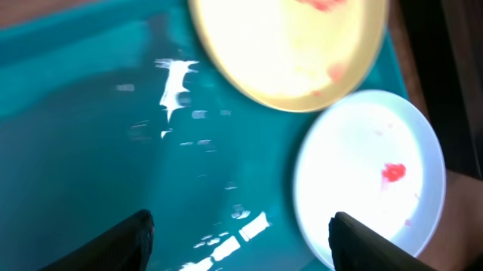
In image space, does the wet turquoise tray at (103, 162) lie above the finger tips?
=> Yes
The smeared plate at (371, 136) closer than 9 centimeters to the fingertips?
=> No
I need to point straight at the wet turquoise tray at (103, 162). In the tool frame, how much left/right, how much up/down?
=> Left 10.3 centimeters and down 2.5 centimeters
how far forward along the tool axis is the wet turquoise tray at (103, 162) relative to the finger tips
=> 8.3 centimeters
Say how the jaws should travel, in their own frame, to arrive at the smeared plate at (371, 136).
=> Right 13.8 centimeters, down 4.3 centimeters and forward 16.4 centimeters
